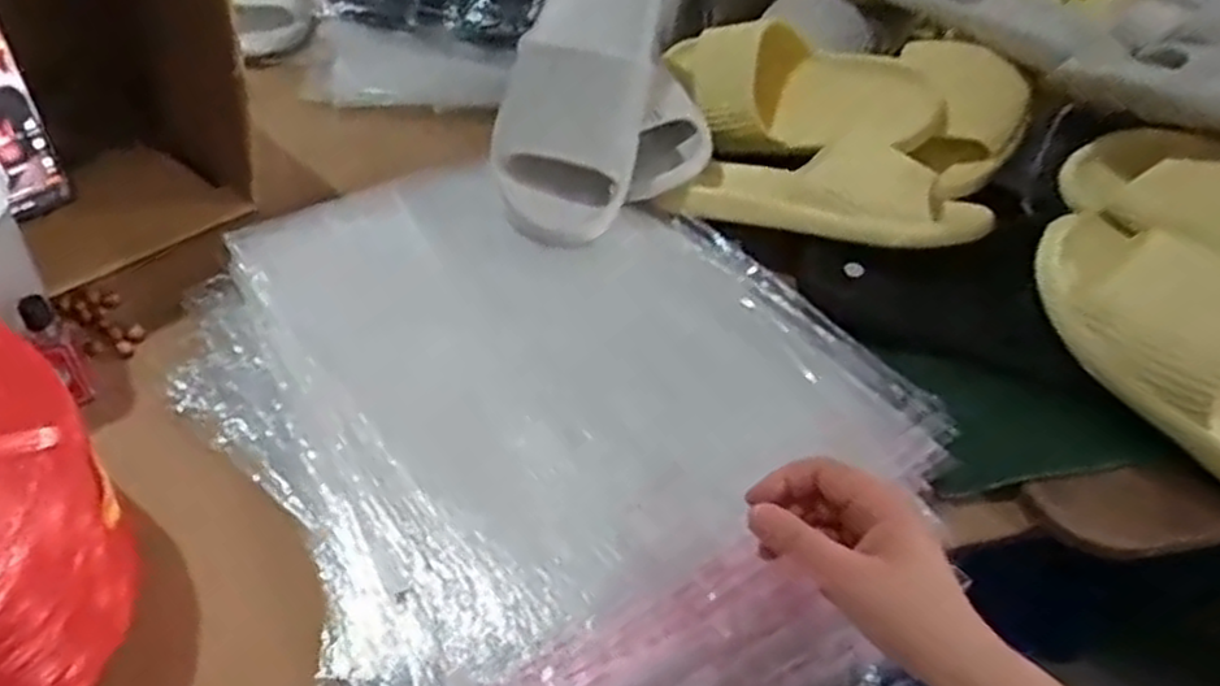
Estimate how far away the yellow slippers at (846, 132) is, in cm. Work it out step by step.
Opposite edges: (668, 65), (1031, 110)
Actual size ≈ 30.1 cm
Apparent size = √((1031 − 668)² + (110 − 65)²) = 366 px
Focal length ≈ 910 px
Depth = focal length × actual size / apparent size = 910 × 30.1 / 366 = 74.8 cm
